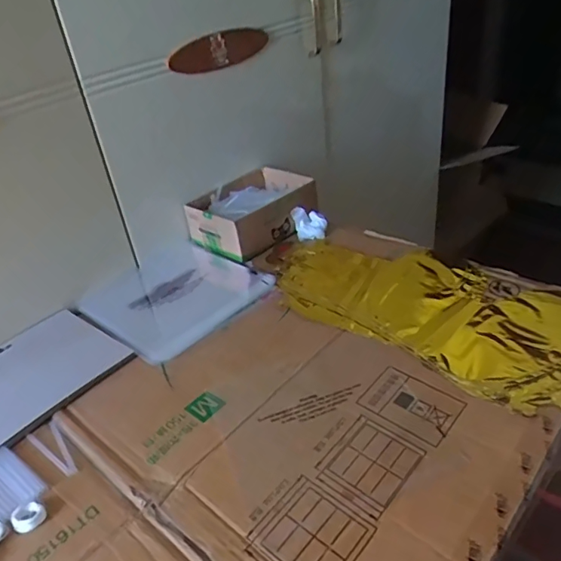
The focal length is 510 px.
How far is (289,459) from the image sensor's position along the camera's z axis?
1.588 feet

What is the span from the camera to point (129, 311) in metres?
0.705

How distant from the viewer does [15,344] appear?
67.5 cm

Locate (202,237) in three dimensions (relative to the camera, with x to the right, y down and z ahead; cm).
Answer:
(-12.7, -7.0, 83.7)

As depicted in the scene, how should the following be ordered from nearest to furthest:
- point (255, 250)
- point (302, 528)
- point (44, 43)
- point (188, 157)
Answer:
point (302, 528) < point (44, 43) < point (255, 250) < point (188, 157)

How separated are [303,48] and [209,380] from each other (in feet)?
2.133

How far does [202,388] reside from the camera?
0.568 meters

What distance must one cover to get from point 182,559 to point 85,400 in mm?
234

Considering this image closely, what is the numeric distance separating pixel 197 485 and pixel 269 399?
119 mm

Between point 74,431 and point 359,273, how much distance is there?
43.1 centimetres

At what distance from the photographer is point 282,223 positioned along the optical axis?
0.831 metres

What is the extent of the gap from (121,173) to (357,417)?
93.4 cm

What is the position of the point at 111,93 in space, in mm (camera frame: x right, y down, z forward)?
(-364, -405, 1109)

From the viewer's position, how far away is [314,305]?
0.678 metres

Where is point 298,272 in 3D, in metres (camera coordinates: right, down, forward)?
(0.027, -0.012, 0.759)

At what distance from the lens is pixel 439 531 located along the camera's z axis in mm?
417

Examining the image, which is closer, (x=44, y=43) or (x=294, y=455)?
(x=294, y=455)

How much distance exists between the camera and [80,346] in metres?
0.661

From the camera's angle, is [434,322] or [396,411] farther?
[434,322]

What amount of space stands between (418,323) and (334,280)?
5.15 inches

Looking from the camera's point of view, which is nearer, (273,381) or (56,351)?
(273,381)

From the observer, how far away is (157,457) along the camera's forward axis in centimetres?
49.9

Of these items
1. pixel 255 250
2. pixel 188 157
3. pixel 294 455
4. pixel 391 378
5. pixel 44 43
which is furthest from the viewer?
pixel 188 157
